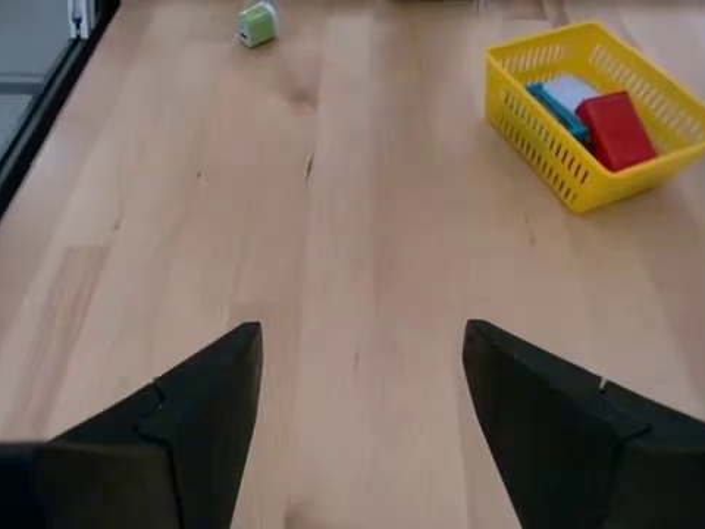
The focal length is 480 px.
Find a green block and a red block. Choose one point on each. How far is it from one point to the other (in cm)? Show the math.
Green block: at (256, 24), depth ~ 46.3 cm
Red block: at (617, 131), depth ~ 35.0 cm
Gap across the image ~ 31.4 cm
Depth gap = 46.3 - 35.0 = 11.3 cm
Distance = sqrt(gap across the image**2 + depth gap**2) = sqrt(31.4**2 + 11.3**2) = 33.4 cm
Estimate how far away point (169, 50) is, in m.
0.479
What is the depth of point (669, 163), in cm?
31.5
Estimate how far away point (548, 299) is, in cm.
31.2
